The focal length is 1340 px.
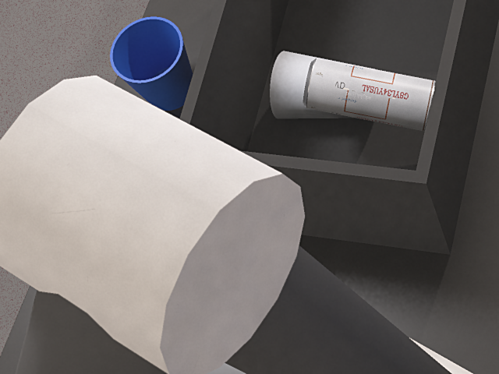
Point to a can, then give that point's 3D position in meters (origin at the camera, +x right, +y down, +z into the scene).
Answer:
(368, 93), at (0.121, -0.095, 1.369)

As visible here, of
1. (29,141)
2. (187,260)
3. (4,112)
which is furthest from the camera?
(4,112)

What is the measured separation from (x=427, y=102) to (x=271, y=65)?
244 mm

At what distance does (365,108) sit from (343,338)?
593 mm

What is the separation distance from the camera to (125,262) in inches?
22.86

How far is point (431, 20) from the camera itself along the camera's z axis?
1511 mm

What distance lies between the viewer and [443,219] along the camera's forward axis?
4.366 ft

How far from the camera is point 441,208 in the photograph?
1.317 meters

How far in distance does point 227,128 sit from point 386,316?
0.860 ft

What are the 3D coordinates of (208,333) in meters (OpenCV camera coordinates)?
(-0.019, 0.067, 0.616)

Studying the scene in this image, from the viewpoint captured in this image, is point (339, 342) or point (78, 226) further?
point (339, 342)

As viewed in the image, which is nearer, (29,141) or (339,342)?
(29,141)

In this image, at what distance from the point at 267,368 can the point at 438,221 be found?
1.879 feet

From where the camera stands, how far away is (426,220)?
1.318m

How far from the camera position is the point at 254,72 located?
4.902 ft

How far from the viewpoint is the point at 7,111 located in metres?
2.584

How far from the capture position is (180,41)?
1485mm

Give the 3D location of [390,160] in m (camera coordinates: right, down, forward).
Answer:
(0.152, -0.028, 1.448)
